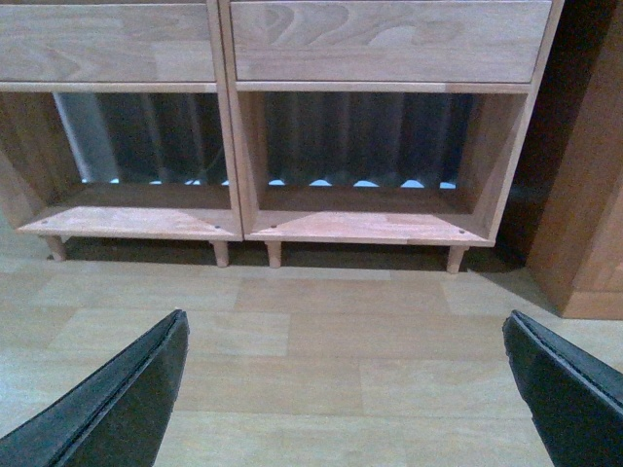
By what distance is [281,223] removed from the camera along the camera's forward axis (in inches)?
40.21

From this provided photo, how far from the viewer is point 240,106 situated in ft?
2.64

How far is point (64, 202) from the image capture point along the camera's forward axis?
3.626 feet

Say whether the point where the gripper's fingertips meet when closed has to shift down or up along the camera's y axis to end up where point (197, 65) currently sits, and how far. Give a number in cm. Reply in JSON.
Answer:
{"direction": "up", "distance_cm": 35.9}

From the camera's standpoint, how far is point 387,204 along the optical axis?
1.10 meters

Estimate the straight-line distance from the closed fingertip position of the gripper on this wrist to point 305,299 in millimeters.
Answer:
822

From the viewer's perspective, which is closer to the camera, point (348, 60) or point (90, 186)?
point (348, 60)

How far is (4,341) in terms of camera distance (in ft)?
2.63

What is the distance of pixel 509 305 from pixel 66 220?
114.0cm

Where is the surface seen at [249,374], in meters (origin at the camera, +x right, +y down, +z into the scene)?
(-0.118, 0.260, 0.737)

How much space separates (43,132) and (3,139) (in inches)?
5.04

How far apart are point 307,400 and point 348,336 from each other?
0.18 meters

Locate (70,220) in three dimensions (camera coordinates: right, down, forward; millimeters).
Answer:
(-644, -47, 1027)

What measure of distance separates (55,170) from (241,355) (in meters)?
0.80

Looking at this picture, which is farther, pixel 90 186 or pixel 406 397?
pixel 90 186

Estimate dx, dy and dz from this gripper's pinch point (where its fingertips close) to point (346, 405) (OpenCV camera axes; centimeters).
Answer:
(5.3, 27.3, 58.3)

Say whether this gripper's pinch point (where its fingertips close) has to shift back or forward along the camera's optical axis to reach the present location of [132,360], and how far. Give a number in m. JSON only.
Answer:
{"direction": "back", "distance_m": 0.021}

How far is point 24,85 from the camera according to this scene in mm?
789

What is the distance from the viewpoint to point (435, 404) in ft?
2.24

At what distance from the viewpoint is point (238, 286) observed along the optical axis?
3.102 ft

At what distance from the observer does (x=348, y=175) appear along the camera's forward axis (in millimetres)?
1210

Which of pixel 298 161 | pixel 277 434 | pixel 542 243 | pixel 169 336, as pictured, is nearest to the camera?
pixel 169 336

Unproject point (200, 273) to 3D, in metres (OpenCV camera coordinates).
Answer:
(-0.285, 0.092, 0.989)

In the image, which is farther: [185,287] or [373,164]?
[373,164]

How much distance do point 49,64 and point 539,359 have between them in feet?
3.15

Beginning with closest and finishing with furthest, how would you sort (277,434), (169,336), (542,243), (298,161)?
(169,336)
(277,434)
(542,243)
(298,161)

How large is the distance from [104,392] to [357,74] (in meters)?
0.75
